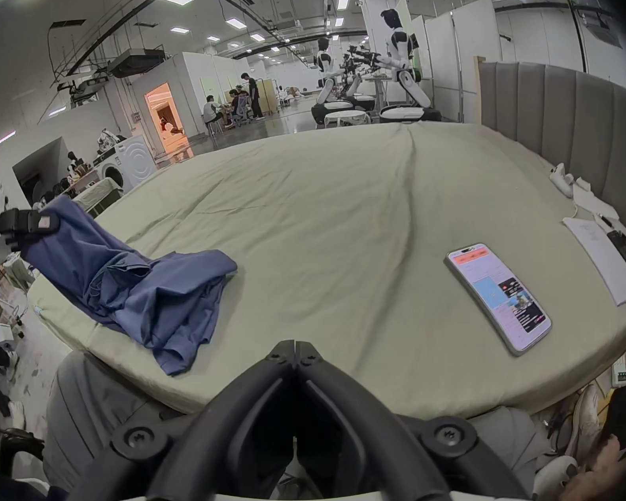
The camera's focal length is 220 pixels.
What's the range from the camera to pixel column 288, row 143? Give it in cm.

86.7 cm.

I need to know if pixel column 417, row 349 is closer than 12 cm to the camera. (Y/N)

N.

What distance is there between pixel column 469, row 235 and pixel column 482, row 175? Give it in cm.

26.1 cm.

Depth reading at pixel column 462, row 124? Give it in cm.

85.9 cm.

farther from camera: pixel column 346, row 295 or pixel column 469, row 235?

Pixel column 469, row 235.

Distance of pixel column 482, row 175 from the lens? Give it in cm.

41.1 cm.

